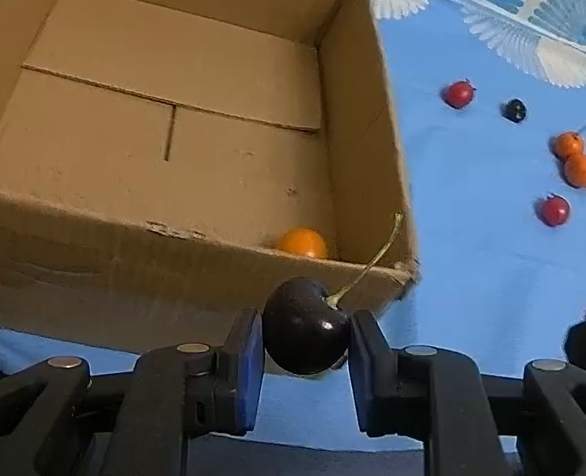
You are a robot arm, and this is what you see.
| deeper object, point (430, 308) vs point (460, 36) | point (460, 36) |
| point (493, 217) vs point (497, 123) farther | point (497, 123) |
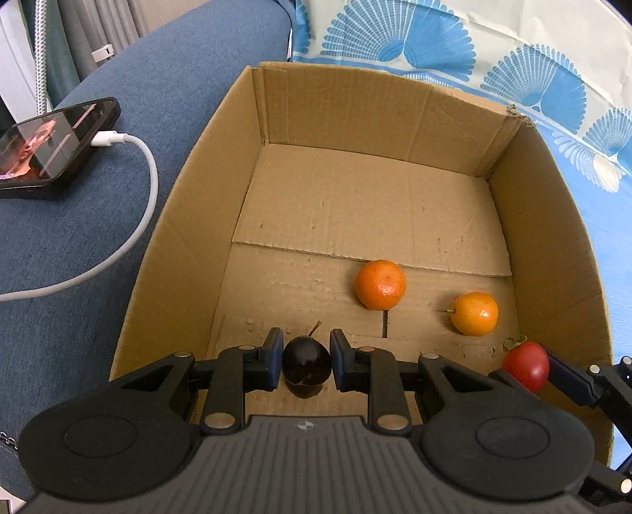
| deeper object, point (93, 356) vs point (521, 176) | point (521, 176) |
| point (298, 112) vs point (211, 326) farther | point (298, 112) |
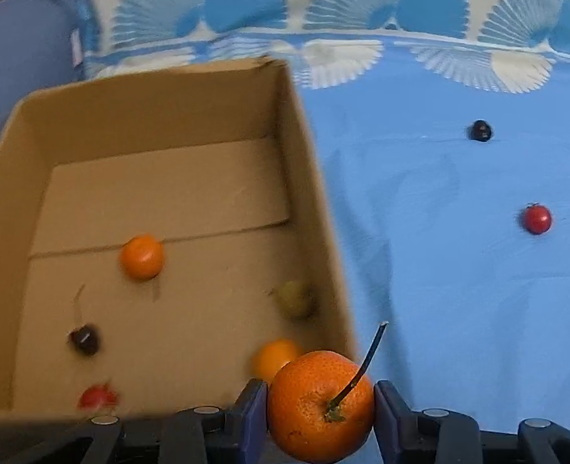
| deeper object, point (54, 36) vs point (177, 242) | point (54, 36) |
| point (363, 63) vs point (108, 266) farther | point (363, 63) |
